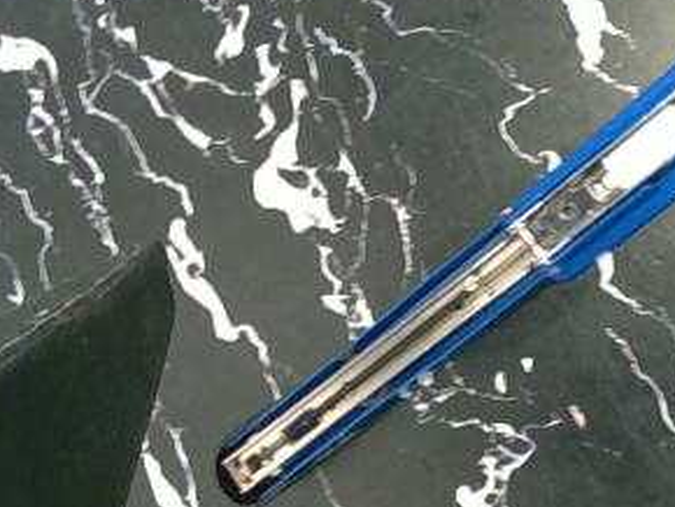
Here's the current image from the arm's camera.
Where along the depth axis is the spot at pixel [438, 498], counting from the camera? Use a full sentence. Along the camera's viewing axis, the spot at pixel [438, 498] is 33.3 cm out.
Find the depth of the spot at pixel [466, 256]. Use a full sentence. Looking through the camera, the spot at pixel [466, 256] is about 29.9 cm away.
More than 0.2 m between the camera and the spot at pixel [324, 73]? Yes.
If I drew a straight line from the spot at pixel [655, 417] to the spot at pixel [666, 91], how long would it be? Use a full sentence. The straight-line distance between the spot at pixel [655, 417] and the spot at pixel [666, 91] is 10.8 cm.
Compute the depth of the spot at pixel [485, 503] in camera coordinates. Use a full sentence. The camera sees the spot at pixel [485, 503] at a depth of 32.6 cm.
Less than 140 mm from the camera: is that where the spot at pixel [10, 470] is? Yes.
